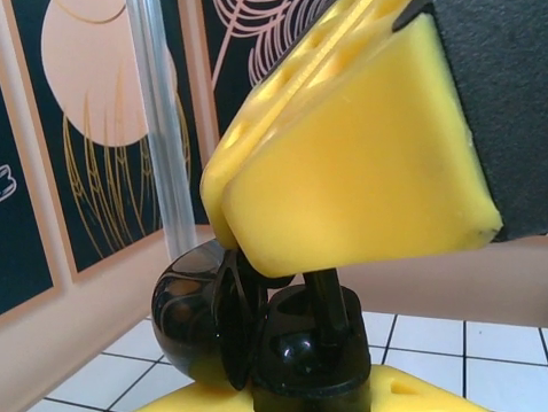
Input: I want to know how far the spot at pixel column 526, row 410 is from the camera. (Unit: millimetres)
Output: I'd estimate 457 mm.
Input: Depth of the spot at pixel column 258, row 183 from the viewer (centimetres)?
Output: Close to 6.7 cm.
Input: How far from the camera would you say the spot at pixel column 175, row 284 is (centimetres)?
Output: I'd say 7.8 cm.
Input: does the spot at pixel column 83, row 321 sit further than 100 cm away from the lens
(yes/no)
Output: No.
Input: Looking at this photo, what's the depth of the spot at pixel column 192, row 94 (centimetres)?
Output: Around 80.2 cm.
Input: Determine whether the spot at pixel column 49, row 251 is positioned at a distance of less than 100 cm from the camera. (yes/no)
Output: Yes.
